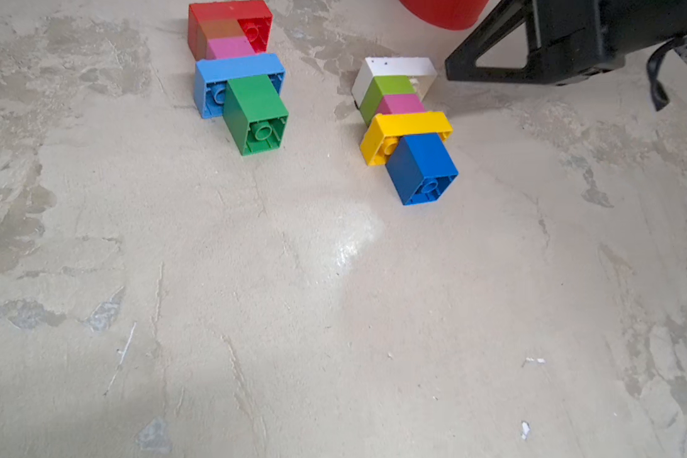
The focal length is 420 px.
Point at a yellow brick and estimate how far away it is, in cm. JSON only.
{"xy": [390, 126], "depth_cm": 31.0}
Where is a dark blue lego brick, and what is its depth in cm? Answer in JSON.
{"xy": [420, 165], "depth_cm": 30.1}
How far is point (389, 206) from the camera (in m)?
0.318
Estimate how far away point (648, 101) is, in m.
0.480
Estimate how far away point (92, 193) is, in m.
0.265
